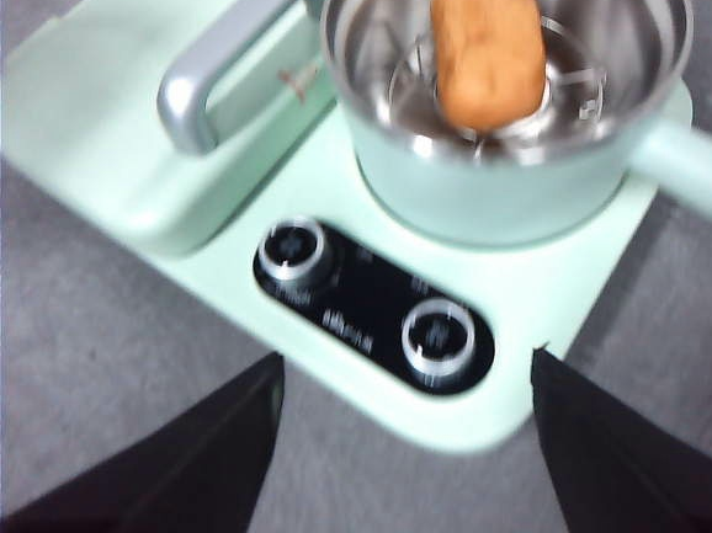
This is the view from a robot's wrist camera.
Lining up with the orange-brown potato — what's the left/right and up/down move for the gripper?

right by 35 mm / up by 76 mm

What's the depth of the orange-brown potato in this frame?

248 mm

